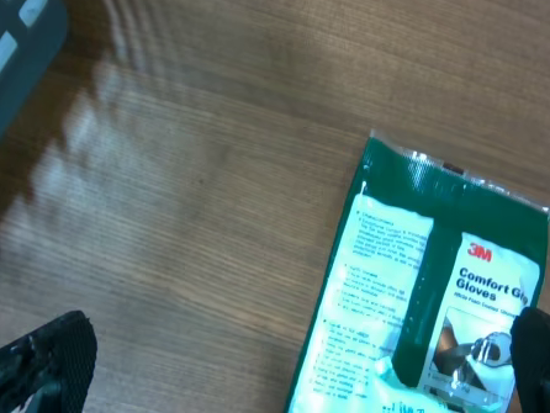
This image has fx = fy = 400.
### How far off is the green glove pack at (x=435, y=270) from whoever took this picture?
24.0cm

### What's the left-right separation from the fingertips to the green glove pack at (x=435, y=270)?
right by 7.9cm

